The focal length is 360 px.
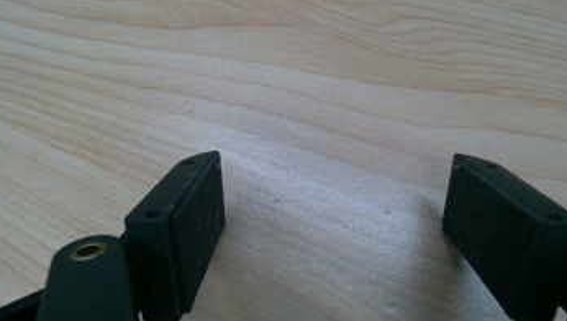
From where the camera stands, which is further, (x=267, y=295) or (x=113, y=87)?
(x=113, y=87)

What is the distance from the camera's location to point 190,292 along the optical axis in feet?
0.23

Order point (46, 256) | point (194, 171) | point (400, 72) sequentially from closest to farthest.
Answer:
point (194, 171), point (46, 256), point (400, 72)

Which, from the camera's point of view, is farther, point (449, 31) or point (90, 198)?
point (449, 31)

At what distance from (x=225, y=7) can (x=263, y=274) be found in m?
0.11

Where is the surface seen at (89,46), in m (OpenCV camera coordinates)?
(-0.076, -0.045, 0.144)

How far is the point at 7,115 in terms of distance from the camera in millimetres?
129

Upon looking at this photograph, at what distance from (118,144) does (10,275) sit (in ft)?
0.15

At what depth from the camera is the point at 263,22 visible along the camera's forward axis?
14.7cm

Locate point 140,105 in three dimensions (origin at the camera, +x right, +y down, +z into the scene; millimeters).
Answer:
(-50, -19, 129)

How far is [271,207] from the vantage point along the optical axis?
0.11m

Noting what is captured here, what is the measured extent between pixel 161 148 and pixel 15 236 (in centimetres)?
4.7

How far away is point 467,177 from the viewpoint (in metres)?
0.08

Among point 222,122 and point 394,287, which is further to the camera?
point 222,122

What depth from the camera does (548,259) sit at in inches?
2.33

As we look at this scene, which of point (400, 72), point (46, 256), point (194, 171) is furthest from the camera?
point (400, 72)

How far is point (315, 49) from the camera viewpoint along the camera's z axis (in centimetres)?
13.8

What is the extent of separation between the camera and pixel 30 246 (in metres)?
0.11

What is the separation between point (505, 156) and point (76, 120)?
0.476ft

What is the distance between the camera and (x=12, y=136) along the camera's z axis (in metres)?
0.12

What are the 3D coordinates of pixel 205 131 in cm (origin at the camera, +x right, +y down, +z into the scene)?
(-2.6, -1.0, 12.2)

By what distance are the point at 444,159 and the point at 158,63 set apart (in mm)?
109

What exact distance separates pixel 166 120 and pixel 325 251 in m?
0.07
